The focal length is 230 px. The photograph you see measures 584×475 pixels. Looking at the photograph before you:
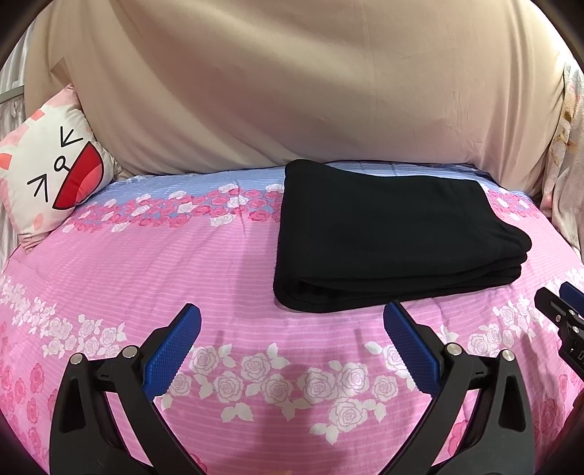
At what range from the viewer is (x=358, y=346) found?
145 mm

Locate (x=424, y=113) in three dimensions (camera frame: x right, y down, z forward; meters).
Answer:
(0.235, -0.217, 0.297)

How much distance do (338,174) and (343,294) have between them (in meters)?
0.16

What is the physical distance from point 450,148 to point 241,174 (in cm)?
45.0

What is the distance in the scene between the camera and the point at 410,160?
16.16 inches

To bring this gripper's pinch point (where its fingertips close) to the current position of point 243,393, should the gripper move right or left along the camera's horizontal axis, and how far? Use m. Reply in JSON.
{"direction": "left", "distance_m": 0.031}

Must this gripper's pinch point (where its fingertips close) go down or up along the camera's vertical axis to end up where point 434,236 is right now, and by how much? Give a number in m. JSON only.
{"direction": "up", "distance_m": 0.036}

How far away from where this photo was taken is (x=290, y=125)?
0.35 meters

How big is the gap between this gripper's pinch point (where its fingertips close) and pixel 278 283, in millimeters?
25

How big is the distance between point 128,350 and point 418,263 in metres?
0.19

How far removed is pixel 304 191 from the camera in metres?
0.23

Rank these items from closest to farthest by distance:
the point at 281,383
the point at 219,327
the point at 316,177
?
1. the point at 281,383
2. the point at 219,327
3. the point at 316,177

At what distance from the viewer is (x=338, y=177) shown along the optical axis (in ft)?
0.87

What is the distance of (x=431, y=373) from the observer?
0.189ft

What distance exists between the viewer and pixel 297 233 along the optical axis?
0.17 metres

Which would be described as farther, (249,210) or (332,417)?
(249,210)

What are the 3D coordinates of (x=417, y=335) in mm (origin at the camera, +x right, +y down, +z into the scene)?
(52, 40, 75)

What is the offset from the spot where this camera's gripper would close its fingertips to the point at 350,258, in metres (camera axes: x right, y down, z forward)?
(0.044, -0.020, 0.026)

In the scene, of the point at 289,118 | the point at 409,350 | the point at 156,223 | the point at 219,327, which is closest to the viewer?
the point at 409,350

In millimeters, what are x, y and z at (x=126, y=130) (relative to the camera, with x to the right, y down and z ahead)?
(-371, -242, 362)

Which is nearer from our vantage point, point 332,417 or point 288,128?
point 332,417

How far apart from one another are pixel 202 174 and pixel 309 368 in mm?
454

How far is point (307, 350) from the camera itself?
5.75 inches

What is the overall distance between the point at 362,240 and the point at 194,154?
0.40 meters

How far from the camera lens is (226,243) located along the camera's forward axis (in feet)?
0.84

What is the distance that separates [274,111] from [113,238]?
0.33 meters
